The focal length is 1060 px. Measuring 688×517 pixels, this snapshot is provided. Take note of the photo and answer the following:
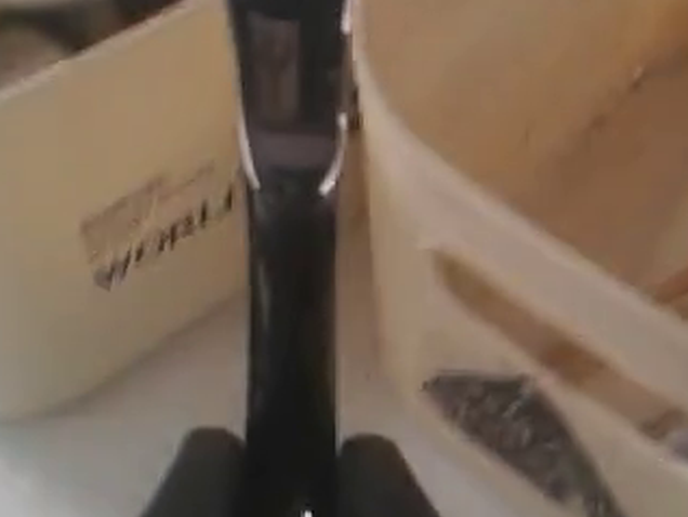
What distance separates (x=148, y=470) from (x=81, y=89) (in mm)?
148

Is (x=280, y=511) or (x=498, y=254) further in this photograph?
(x=498, y=254)

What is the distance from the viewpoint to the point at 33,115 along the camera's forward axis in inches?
9.46

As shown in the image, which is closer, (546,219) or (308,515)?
(308,515)

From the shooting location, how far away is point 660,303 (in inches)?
14.70

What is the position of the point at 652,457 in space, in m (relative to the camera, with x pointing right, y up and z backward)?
(0.066, -0.043, -0.233)

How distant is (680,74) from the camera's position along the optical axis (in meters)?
0.432

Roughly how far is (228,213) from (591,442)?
13.6 cm

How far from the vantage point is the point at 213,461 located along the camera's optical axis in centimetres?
11.5

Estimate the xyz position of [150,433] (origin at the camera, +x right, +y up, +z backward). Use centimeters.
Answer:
(-6.4, -5.8, -35.3)

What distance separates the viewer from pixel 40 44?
1.069 ft

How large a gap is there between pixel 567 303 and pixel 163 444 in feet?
0.599

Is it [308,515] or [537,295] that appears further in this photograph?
[537,295]

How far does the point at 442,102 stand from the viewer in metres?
0.319

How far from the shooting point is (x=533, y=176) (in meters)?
0.397

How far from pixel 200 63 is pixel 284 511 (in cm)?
18.0

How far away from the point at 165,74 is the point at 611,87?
0.690ft

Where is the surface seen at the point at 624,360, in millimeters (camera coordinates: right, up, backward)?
(53, -19, -205)

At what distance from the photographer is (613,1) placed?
14.59 inches

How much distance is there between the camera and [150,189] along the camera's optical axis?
292 mm

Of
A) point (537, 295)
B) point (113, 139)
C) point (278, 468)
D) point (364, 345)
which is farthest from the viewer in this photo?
point (364, 345)

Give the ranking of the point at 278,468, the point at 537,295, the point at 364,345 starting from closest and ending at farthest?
the point at 278,468
the point at 537,295
the point at 364,345

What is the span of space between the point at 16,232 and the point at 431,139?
12.8cm
